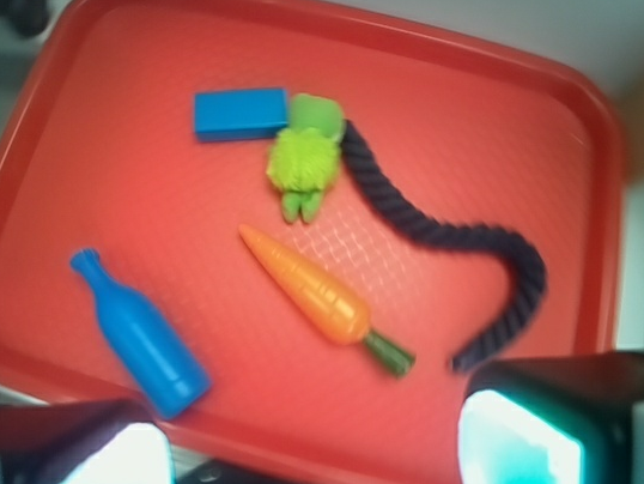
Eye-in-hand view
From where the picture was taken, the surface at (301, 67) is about 0.28 m away.
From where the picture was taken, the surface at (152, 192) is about 0.25 m away.
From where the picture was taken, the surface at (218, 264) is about 0.24 m away.
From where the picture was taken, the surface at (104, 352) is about 0.23 m away.
